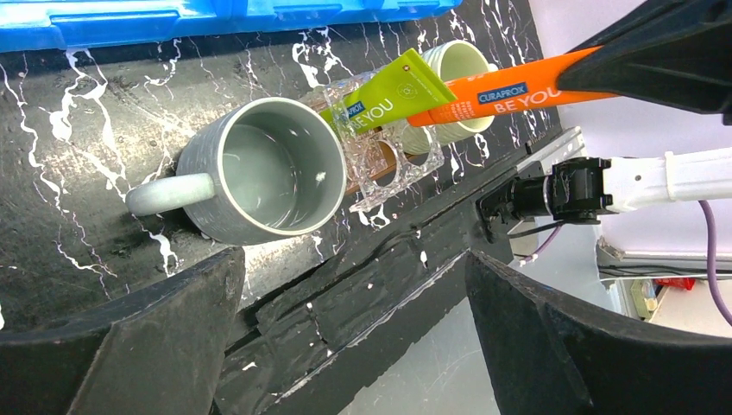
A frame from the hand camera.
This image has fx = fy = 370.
> By how much, and which way, is the green tube at (405, 90) off to the side of the gripper?
right: 0.033 m
> Lateral offset, tool tip to the blue bin at (62, 23)?
left: 0.176 m
> Please report the left/right offset of the orange tube at (512, 90) from the gripper.
right: 0.100 m
> Operator check: the grey mug at (257, 183) left or right of TCP?
left
